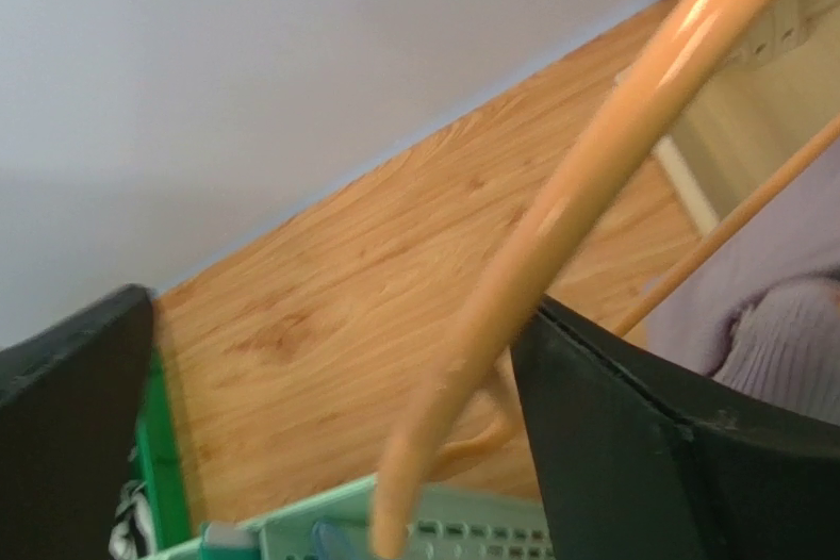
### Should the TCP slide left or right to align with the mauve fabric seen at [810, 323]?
Right.

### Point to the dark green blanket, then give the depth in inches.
Can't see any dark green blanket.

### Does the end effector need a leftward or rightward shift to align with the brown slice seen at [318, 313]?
No brown slice in view.

